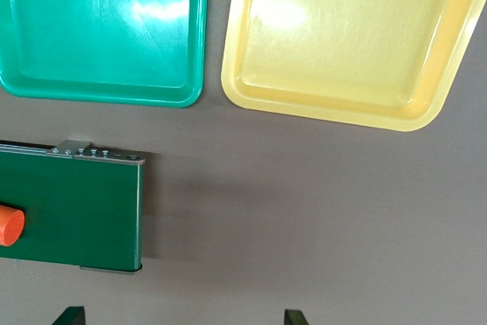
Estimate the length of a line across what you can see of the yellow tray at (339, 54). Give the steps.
Physical size ≈ 26.8 cm
Opposite edges: (222, 57), (462, 57)
Apparent size = 462 − 222 = 240 px
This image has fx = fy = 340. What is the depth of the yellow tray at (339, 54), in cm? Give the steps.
Depth = focal length × physical size / apparent size = 340 × 26.8 / 240 = 38.0 cm
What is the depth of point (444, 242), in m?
0.493
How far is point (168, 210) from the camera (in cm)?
49.1
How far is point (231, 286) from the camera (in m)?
0.539
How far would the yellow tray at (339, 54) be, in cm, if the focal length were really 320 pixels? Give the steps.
Depth = focal length × physical size / apparent size = 320 × 26.8 / 240 = 35.7 cm
